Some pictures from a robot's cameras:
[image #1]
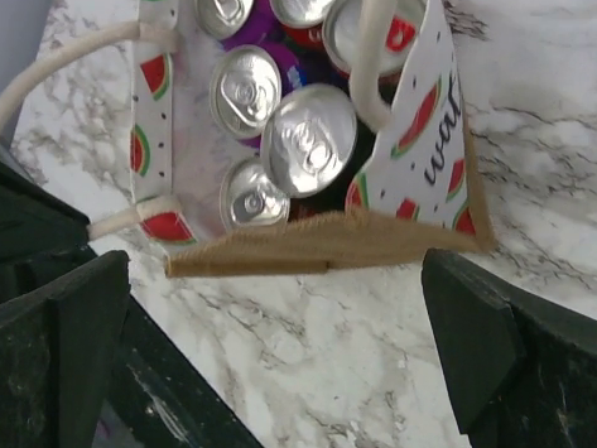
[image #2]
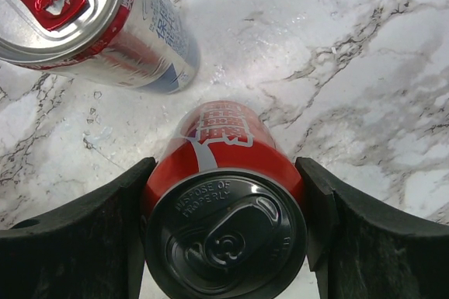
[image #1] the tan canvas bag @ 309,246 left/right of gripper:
Right.
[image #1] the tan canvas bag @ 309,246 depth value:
246 mm.
